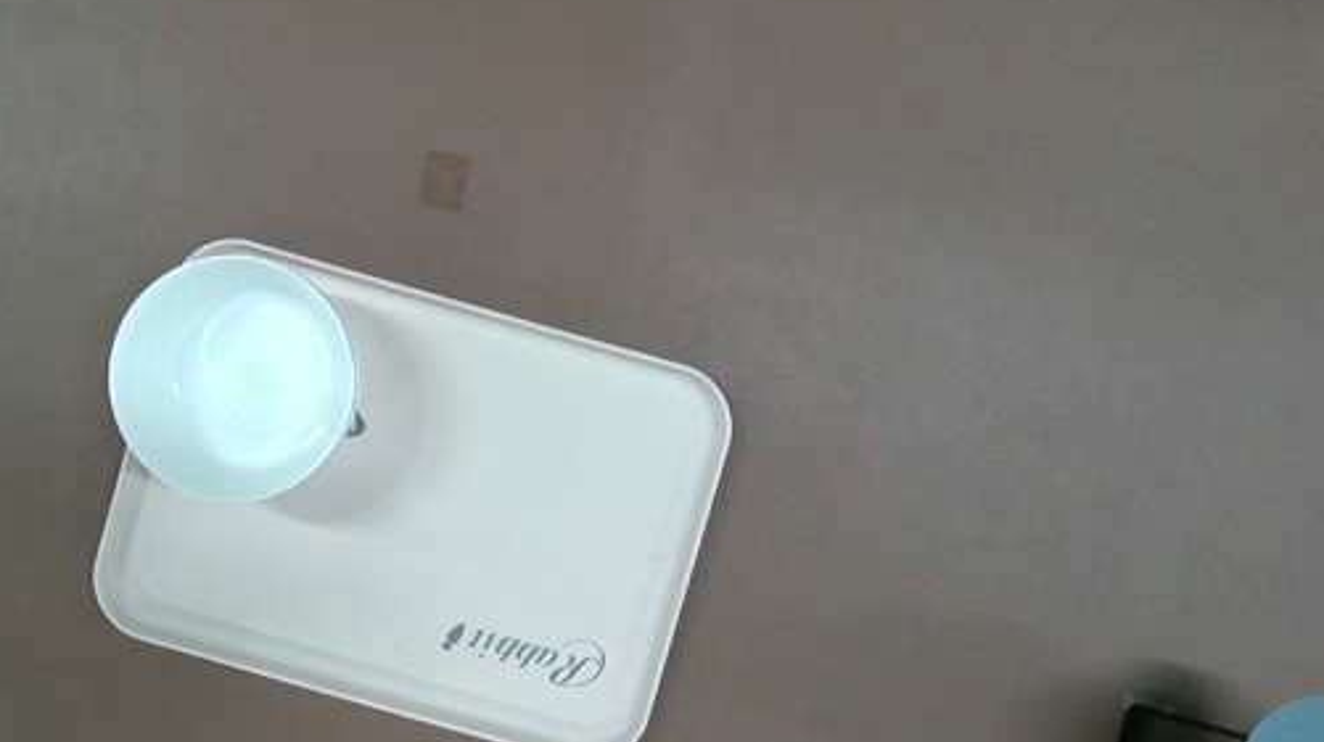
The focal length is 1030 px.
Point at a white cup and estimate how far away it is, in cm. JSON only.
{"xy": [231, 355], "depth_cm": 53.3}
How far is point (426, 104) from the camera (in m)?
0.547
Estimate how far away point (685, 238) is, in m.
0.548
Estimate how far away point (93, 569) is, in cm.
55.2
